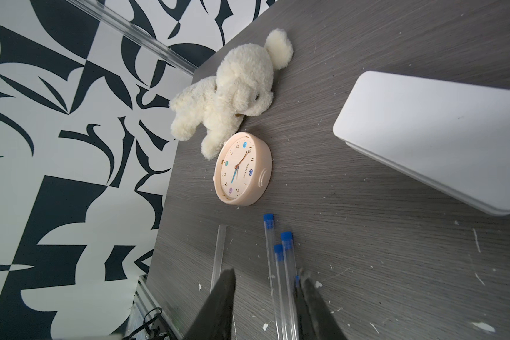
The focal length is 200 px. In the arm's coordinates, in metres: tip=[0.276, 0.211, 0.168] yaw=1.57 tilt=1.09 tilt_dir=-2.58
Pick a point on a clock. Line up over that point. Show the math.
Clock: pixel (242, 170)
Spot straight below the gripper: (385, 266)
Error right in the picture ≈ -0.187 m
Error up in the picture ≈ 0.133 m
Picture right, in the arm's axes = (cos(yaw), sin(yaw)) = (cos(1.57), sin(1.57)) = (0.001, 1.000)
Picture up, in the arm's axes = (-sin(yaw), cos(yaw)) = (-1.000, 0.001)
Move = error right × picture right + error up × picture up = -0.187 × (0.001, 1.000) + 0.133 × (-1.000, 0.001) = (-0.133, -0.187) m
Target = tip + move = (0.276, 0.211) + (-0.133, -0.187) = (0.143, 0.024) m
Length of the move = √((-0.133)² + (-0.187)²) = 0.229 m
Already lined up (within 0.02 m)? 0.229 ≥ 0.02, so no
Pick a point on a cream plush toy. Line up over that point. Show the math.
Cream plush toy: pixel (232, 94)
Spot straight below the gripper: (385, 266)
Error right in the picture ≈ -0.142 m
Error up in the picture ≈ 0.223 m
Picture right, in the arm's axes = (cos(yaw), sin(yaw)) = (cos(1.57), sin(1.57)) = (0.001, 1.000)
Picture up, in the arm's axes = (-sin(yaw), cos(yaw)) = (-1.000, 0.001)
Move = error right × picture right + error up × picture up = -0.142 × (0.001, 1.000) + 0.223 × (-1.000, 0.001) = (-0.223, -0.142) m
Target = tip + move = (0.276, 0.211) + (-0.223, -0.142) = (0.053, 0.069) m
Length of the move = √((-0.223)² + (-0.142)²) = 0.264 m
Already lined up (within 0.02 m)? 0.264 ≥ 0.02, so no
